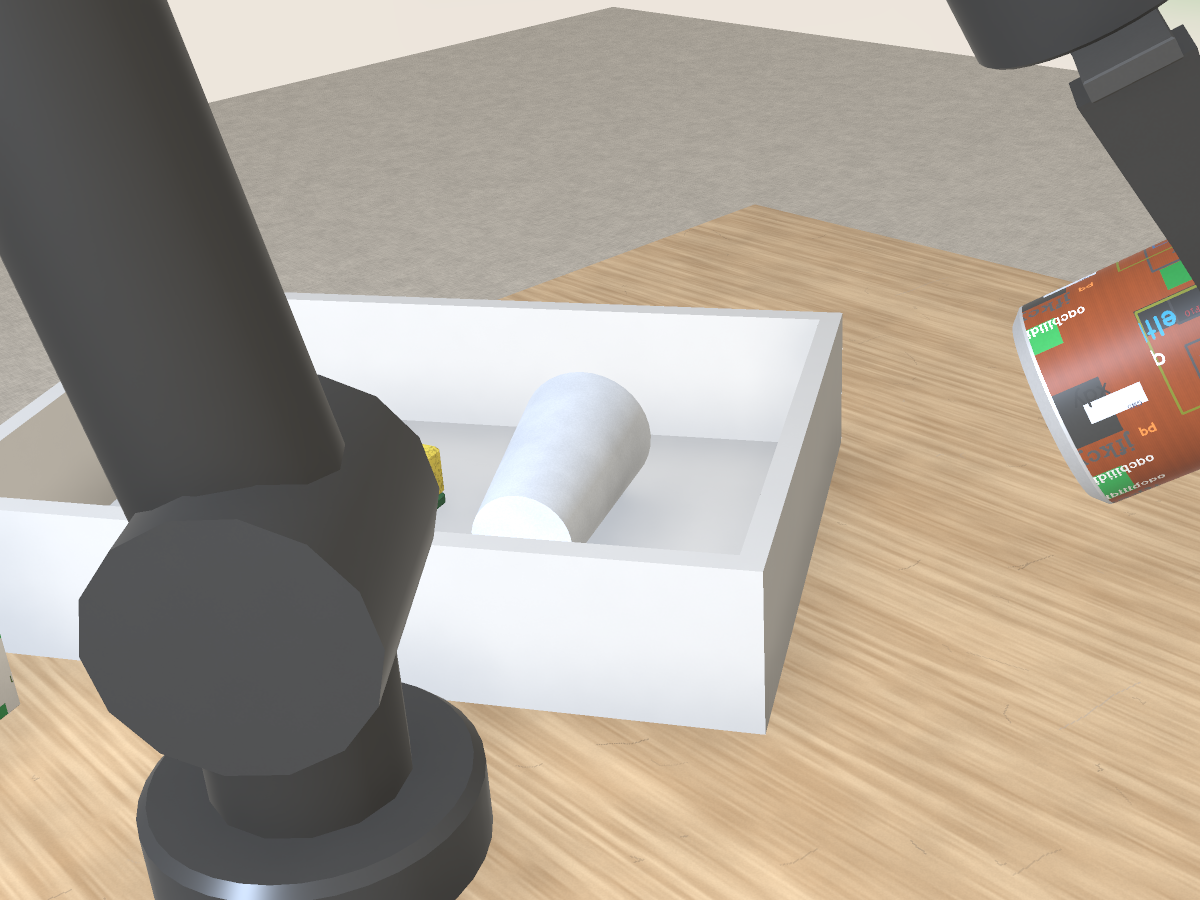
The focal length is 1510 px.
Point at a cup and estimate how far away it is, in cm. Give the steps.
Location: (566, 461)
Edge pixels: (510, 442), (622, 493)
Apparent span = √((622 − 510)² + (493 − 442)²) = 123 px
Real span ≈ 5.8 cm
Distance = focal length × real span / apparent span = 1510 × 5.8 / 123 = 71.2 cm
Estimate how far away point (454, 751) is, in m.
0.540
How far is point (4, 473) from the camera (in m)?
0.711
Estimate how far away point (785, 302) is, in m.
1.005
